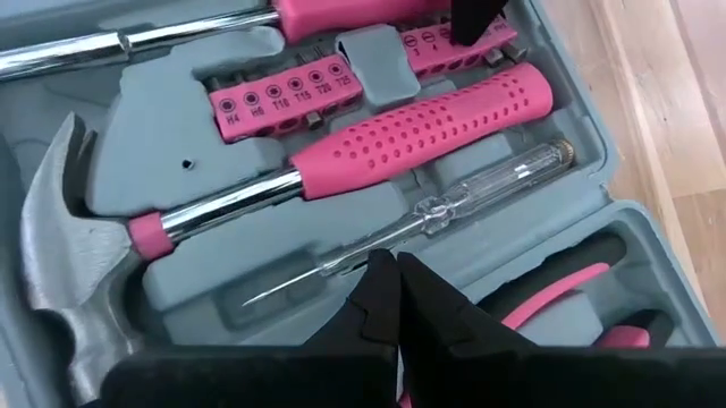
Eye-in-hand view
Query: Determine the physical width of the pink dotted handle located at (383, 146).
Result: 2.0 cm
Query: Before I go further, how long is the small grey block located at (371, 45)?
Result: 3.0 cm
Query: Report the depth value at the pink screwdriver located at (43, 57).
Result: 10.9 cm
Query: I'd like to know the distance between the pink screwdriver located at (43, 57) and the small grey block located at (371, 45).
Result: 10.2 cm
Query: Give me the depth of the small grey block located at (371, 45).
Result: 12.9 cm
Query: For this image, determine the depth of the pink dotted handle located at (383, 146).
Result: 11.9 cm
